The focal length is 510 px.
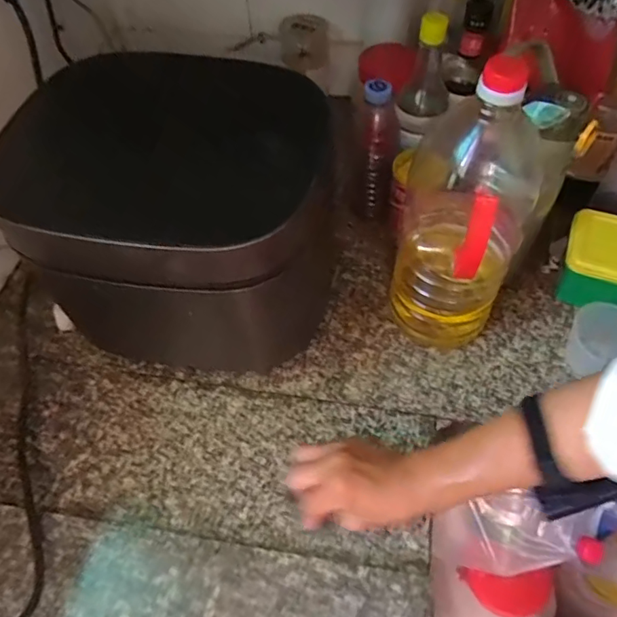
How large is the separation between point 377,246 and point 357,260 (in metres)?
0.04

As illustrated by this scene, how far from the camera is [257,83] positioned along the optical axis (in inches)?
19.94

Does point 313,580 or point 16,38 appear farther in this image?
point 16,38

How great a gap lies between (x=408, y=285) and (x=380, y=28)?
1.479 feet

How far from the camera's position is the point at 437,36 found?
532 mm

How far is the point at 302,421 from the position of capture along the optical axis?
1.837ft

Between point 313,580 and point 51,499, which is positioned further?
point 51,499

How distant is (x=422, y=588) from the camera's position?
18.11 inches

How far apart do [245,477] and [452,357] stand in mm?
267

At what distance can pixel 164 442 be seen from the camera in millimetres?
556

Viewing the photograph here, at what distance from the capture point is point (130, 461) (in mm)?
546

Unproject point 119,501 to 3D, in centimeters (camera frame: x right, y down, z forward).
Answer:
(-18.7, 19.2, 52.4)

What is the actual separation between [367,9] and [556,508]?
686 millimetres

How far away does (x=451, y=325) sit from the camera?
55.8 centimetres

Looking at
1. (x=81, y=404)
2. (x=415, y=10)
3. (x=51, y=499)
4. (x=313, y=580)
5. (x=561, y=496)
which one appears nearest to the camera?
(x=561, y=496)

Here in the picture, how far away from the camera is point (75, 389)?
593 millimetres

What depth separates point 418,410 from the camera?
56.1 cm

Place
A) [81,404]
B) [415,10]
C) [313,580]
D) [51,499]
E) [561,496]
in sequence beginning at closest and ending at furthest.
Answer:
[561,496] < [313,580] < [51,499] < [81,404] < [415,10]

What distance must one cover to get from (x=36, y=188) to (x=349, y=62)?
46.5 centimetres

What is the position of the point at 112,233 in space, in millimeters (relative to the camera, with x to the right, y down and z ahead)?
(-217, -83, 579)

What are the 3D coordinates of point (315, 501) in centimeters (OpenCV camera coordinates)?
(0.7, 17.2, 45.8)

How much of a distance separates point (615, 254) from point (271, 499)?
0.45 metres

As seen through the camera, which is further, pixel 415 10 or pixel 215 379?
pixel 415 10
